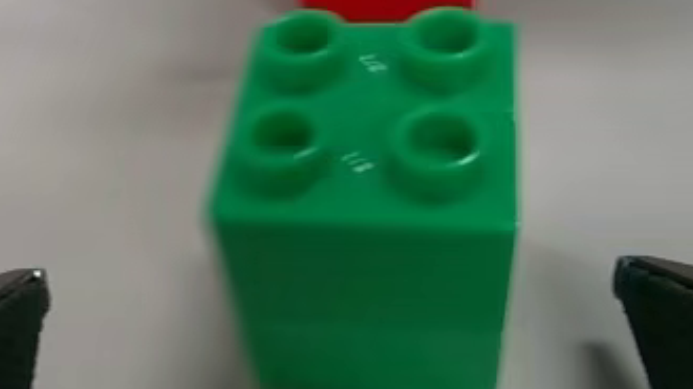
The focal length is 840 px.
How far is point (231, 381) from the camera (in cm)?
10.9
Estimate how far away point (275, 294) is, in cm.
9.3
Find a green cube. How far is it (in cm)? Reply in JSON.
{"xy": [366, 184], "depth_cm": 8.6}
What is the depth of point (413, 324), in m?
0.092
